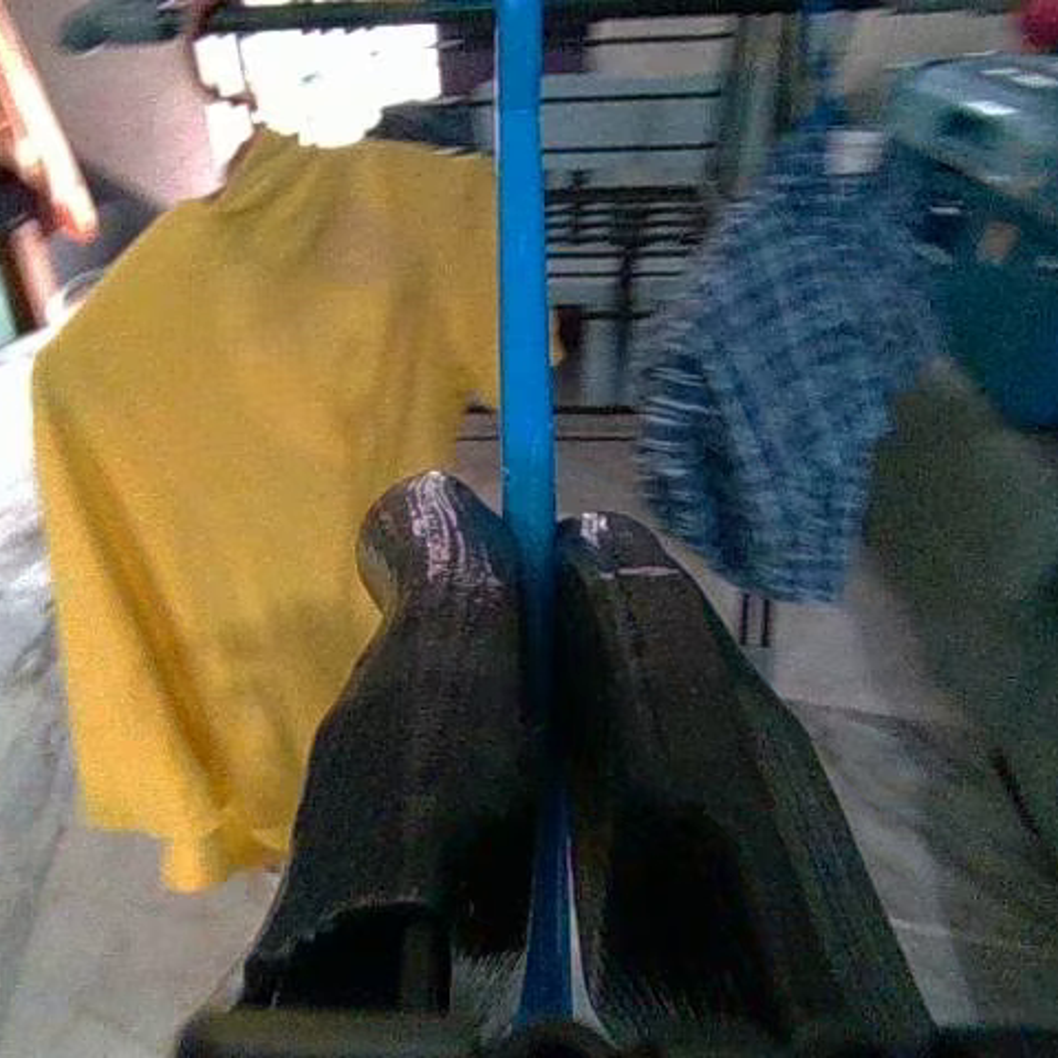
How long is the blue checked garment seen at <776, 422> from one end to the other?
=> 0.282 m
Camera distance of the blue checked garment seen at <776, 422>?
=> 0.518 m
